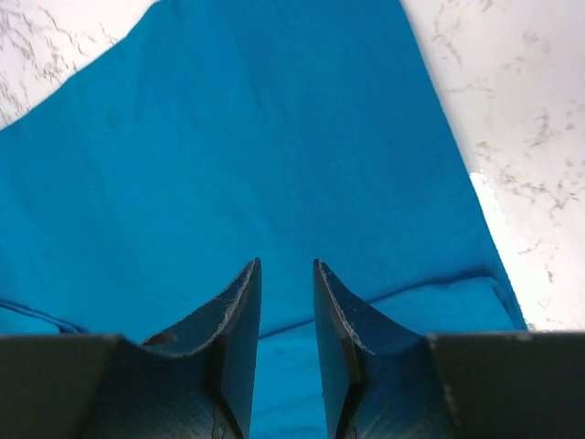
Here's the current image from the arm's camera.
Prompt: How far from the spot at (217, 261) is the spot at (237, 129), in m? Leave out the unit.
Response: 0.105

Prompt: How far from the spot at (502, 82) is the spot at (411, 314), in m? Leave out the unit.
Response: 0.146

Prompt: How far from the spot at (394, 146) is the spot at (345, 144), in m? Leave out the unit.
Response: 0.031

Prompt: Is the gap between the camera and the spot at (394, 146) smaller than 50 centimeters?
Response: yes

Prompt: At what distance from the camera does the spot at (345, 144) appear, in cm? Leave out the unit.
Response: 22.8

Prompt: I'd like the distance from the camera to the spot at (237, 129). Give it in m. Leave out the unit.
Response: 0.258

